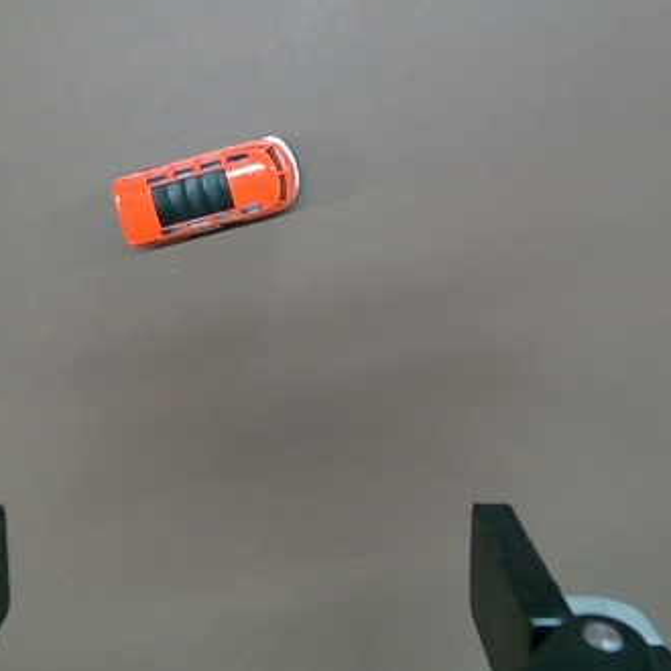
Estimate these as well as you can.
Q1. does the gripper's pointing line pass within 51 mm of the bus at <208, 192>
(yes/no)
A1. no

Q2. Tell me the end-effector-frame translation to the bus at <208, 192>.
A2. 44 mm to the left, then 50 mm up, then 352 mm forward

